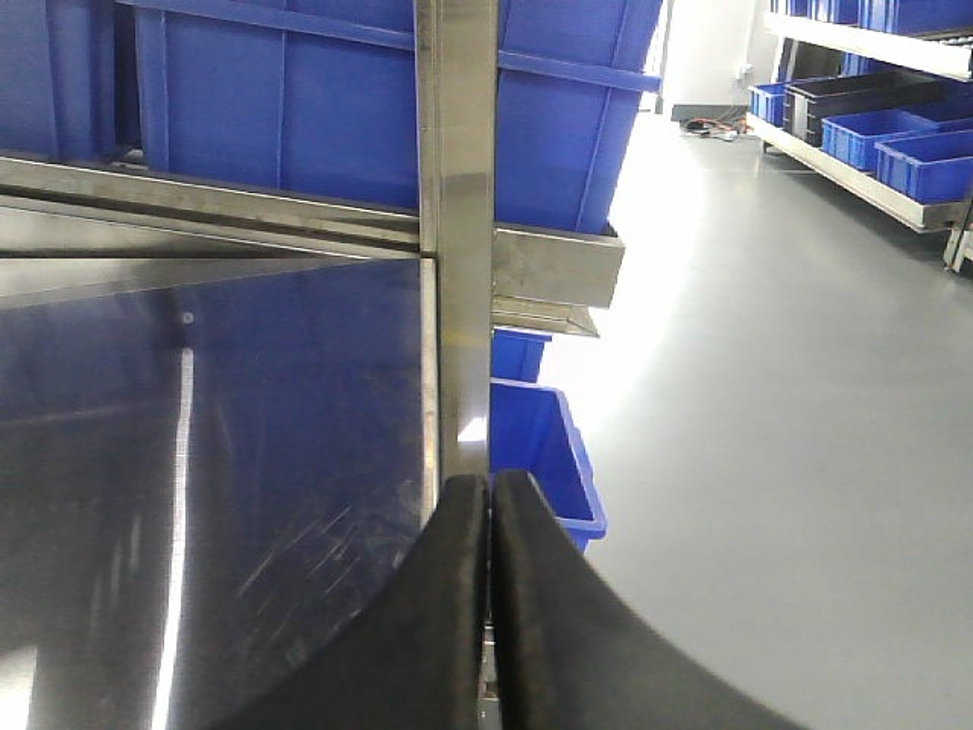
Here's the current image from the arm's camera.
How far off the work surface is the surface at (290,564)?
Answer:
about 0.0 cm
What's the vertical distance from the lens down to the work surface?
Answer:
about 22.6 cm
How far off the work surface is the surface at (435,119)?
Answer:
about 11.9 cm
